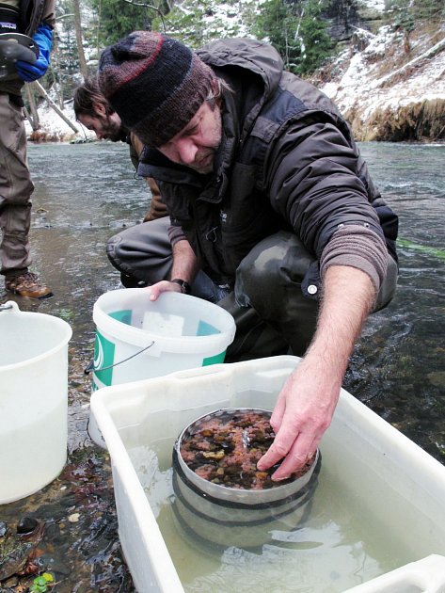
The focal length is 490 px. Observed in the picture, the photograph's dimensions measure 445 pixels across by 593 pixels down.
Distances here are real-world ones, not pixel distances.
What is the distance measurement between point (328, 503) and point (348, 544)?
112 mm

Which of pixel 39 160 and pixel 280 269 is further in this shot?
pixel 39 160

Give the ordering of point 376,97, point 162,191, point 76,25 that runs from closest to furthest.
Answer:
point 162,191 → point 376,97 → point 76,25

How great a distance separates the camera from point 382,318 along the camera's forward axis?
8.30 feet

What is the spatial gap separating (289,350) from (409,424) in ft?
1.81

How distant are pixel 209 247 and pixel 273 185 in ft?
1.87

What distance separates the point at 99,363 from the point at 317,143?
0.97 meters

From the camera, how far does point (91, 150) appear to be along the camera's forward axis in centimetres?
1561

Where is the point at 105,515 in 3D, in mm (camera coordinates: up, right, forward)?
(-584, -312, 1312)

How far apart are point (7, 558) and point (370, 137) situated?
15.4 m

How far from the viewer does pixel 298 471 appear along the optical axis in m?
1.09

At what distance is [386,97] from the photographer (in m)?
16.3

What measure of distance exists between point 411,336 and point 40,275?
2.36 m

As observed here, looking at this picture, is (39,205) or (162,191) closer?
(162,191)

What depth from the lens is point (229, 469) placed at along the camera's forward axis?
1122 mm

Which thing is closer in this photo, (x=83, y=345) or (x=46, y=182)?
(x=83, y=345)

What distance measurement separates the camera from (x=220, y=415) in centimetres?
127

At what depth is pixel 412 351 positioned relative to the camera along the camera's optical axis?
2.17 meters

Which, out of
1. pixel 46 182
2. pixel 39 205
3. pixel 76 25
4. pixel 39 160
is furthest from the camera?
pixel 76 25

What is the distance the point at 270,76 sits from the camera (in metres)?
1.57

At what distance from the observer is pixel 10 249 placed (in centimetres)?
295

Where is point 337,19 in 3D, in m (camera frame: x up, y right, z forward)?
(16.87, 6.99, 29.92)

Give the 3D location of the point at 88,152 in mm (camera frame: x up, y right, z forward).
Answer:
(4221, -3930, 14453)
